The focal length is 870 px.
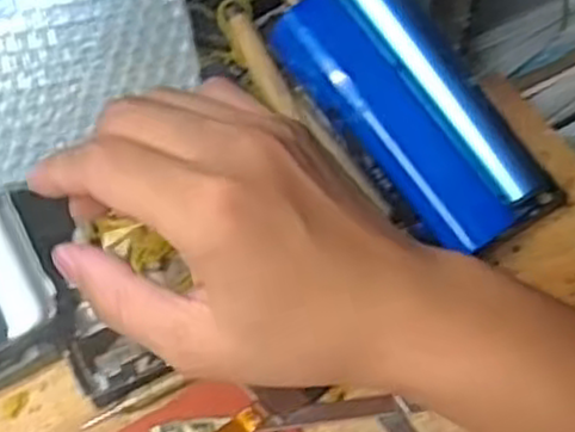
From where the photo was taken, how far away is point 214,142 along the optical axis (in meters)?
0.282

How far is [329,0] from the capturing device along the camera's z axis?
394 mm

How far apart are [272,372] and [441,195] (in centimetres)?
12.4

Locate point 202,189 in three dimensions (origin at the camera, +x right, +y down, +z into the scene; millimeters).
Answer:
(-27, -8, 272)

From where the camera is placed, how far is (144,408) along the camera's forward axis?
0.376m

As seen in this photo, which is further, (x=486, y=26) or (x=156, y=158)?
(x=486, y=26)

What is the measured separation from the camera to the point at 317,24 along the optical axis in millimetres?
391

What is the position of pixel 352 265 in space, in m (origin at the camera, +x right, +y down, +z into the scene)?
(0.021, 0.017, 0.291)

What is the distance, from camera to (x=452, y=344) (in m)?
0.295

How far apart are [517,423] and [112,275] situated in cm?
14.9

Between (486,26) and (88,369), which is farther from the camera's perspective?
(486,26)

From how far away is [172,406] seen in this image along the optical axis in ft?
1.238

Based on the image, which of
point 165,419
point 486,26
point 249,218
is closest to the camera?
point 249,218

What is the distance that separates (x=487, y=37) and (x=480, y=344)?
0.307 meters

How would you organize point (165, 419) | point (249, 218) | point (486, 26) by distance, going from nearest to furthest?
point (249, 218) → point (165, 419) → point (486, 26)

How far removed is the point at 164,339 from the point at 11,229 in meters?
0.134

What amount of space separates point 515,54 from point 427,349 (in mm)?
315

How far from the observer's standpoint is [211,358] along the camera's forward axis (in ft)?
0.955

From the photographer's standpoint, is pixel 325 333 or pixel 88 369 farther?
pixel 88 369

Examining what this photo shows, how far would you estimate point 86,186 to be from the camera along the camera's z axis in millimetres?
288

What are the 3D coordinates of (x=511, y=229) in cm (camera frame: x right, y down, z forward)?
(9.8, 0.7, 39.5)

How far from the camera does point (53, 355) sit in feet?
1.275

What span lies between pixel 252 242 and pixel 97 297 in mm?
65
